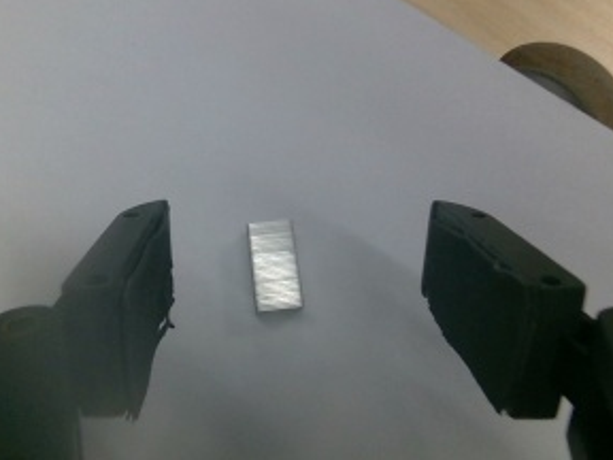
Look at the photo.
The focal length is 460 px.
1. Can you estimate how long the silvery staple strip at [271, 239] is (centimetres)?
Approximately 2.4 cm
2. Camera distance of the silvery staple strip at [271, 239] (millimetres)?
Approximately 126 mm
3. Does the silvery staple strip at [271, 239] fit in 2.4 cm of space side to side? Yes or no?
Yes
